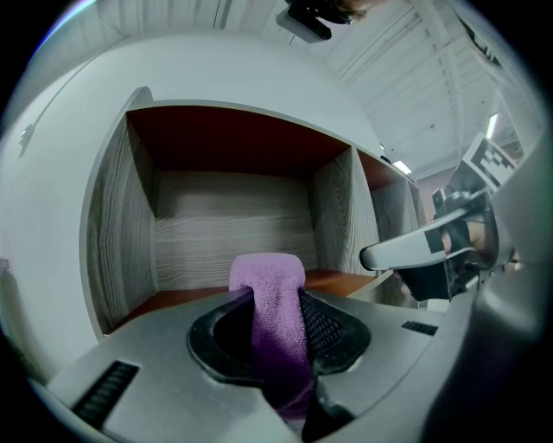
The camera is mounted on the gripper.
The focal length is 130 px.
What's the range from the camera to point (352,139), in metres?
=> 0.451 m
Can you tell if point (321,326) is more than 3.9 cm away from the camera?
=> yes
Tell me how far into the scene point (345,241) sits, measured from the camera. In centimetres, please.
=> 20.7 cm
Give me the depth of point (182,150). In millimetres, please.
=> 153 mm
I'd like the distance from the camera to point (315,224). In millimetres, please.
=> 275 mm
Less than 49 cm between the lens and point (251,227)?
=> yes
